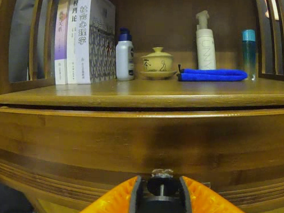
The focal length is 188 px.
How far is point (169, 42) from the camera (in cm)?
51.1
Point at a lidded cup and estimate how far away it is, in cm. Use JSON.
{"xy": [157, 60], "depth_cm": 40.7}
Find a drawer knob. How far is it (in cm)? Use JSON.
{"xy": [160, 202], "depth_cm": 11.6}
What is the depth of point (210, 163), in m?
0.163
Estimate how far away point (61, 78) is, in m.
0.383
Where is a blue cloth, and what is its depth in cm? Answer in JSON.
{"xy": [212, 74], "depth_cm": 35.7}
